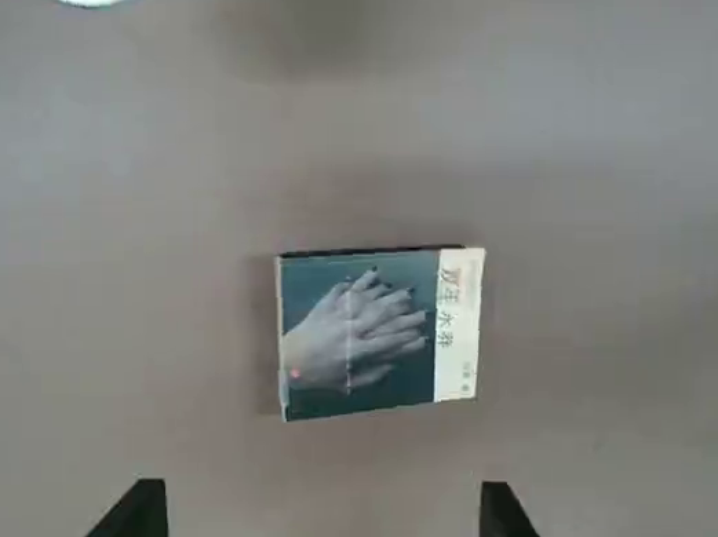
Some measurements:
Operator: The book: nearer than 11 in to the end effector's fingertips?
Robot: no
